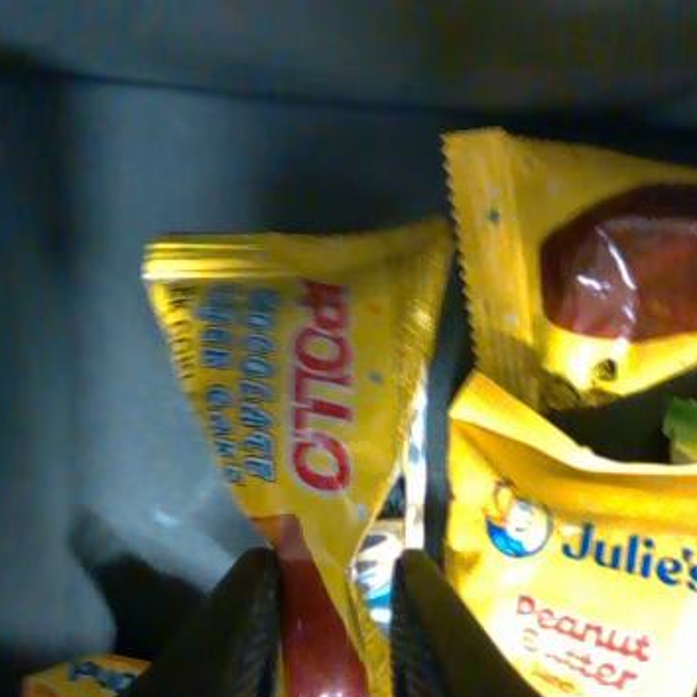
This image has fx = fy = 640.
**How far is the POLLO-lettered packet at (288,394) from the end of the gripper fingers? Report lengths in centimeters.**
2.8cm

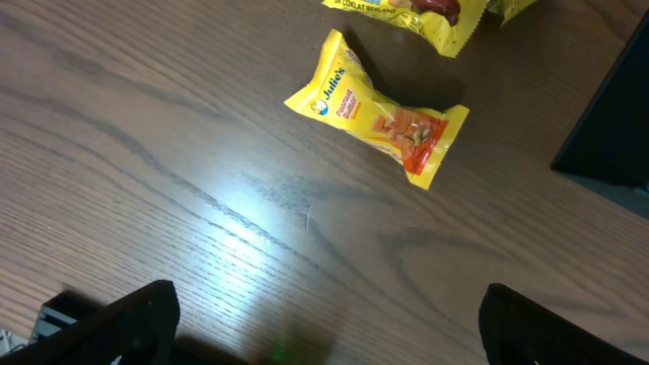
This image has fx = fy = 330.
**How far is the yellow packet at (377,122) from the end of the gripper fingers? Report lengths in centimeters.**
15.2cm

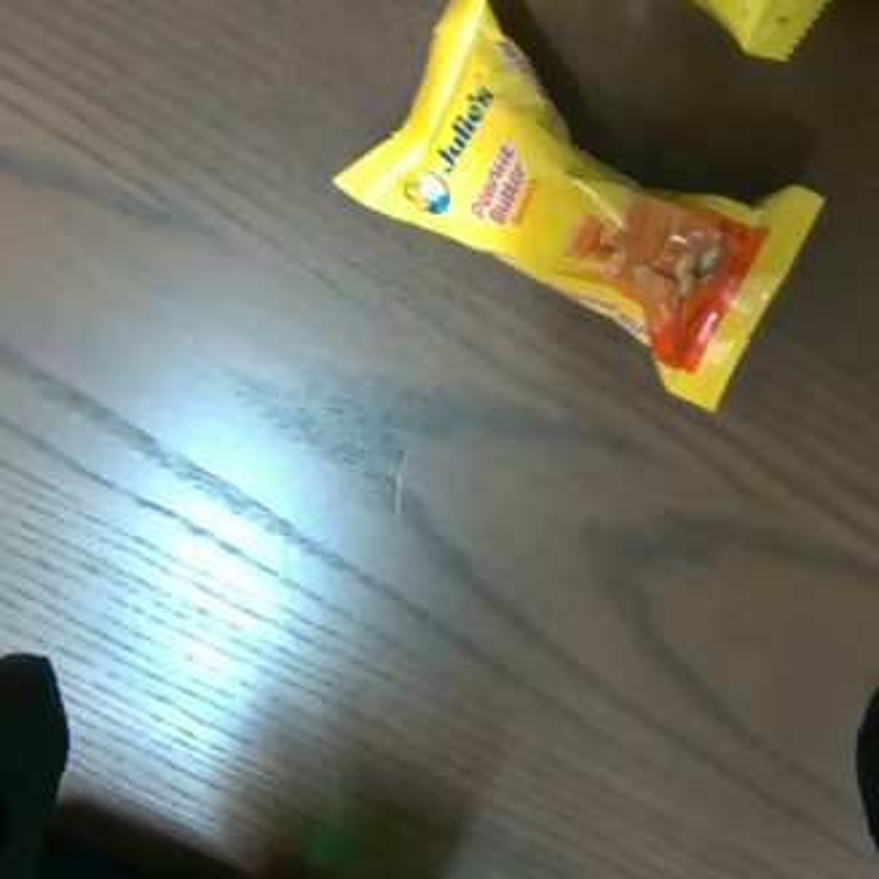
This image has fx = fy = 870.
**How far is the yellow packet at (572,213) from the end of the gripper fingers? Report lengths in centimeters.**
15.2cm

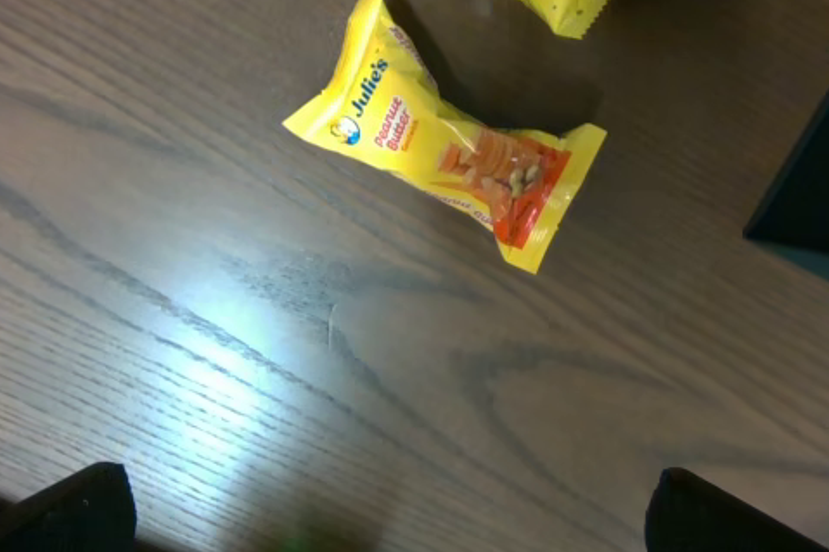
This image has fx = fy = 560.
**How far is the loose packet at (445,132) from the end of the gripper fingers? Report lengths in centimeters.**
15.2cm

